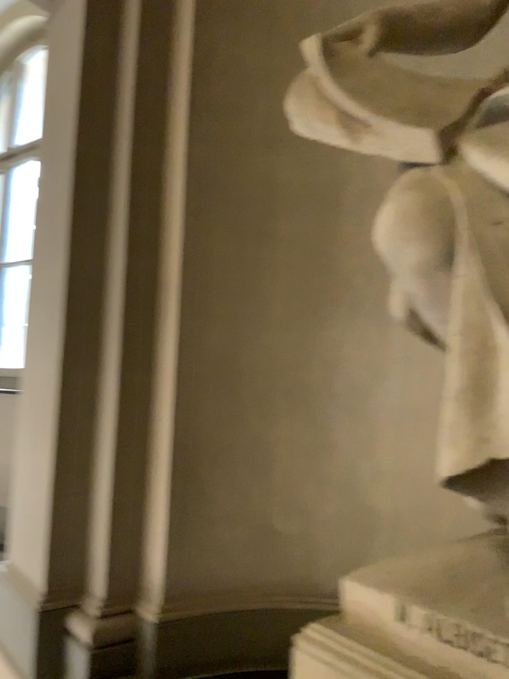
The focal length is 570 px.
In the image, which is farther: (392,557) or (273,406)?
(273,406)

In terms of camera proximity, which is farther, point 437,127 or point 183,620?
point 183,620

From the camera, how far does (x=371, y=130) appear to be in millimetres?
1358

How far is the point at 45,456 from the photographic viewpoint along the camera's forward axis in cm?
240

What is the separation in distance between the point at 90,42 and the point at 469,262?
7.24ft

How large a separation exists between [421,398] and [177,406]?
1028mm

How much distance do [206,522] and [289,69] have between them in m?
2.09

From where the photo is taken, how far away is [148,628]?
2.25 metres

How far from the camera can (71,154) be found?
2.58 m

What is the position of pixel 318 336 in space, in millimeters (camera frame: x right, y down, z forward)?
(281, -3, 2543)

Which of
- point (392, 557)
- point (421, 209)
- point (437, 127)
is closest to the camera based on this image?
point (421, 209)

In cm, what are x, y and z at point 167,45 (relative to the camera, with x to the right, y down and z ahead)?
(-39, -130, 251)

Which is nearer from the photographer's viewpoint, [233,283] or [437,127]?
[437,127]

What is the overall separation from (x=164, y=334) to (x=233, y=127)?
3.24ft

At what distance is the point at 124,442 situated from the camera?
7.97ft

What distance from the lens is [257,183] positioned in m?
2.58

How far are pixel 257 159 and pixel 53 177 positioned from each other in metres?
0.94

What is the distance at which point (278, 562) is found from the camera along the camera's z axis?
2465mm

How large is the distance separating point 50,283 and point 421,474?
1.80 m

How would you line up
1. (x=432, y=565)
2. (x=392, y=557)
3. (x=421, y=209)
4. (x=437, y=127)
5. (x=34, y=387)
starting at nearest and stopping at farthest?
(x=421, y=209) < (x=437, y=127) < (x=432, y=565) < (x=392, y=557) < (x=34, y=387)

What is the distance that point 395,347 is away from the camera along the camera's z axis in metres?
2.46

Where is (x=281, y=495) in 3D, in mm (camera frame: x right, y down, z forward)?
(112, 695, 2488)

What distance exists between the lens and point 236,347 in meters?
2.50
